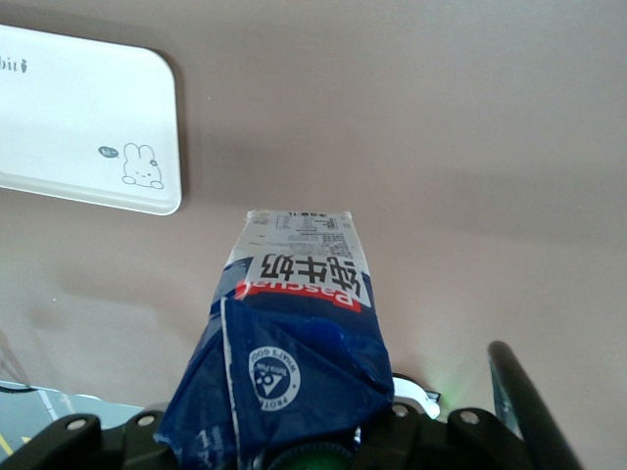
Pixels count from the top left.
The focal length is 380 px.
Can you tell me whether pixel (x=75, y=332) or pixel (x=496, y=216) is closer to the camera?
pixel (x=496, y=216)
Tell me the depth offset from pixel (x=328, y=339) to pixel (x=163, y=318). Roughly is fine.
approx. 22 inches
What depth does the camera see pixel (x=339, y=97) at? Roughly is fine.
approx. 17 inches
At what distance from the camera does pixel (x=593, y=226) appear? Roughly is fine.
approx. 19 inches
